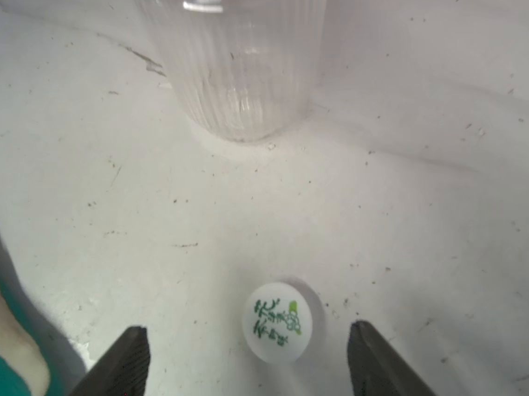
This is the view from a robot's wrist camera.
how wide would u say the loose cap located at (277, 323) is About 3.0 cm
